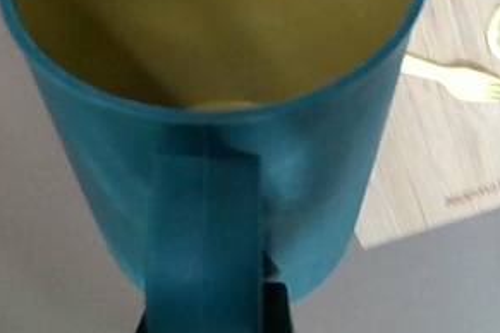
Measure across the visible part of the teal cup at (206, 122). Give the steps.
True span ≈ 6.6 cm
Edges: (80, 179), (408, 33)
Span in the image = √((408 − 80)² + (179 − 33)²) = 359 px
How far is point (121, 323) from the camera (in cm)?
67.8
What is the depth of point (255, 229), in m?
0.104
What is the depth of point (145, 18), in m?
0.162
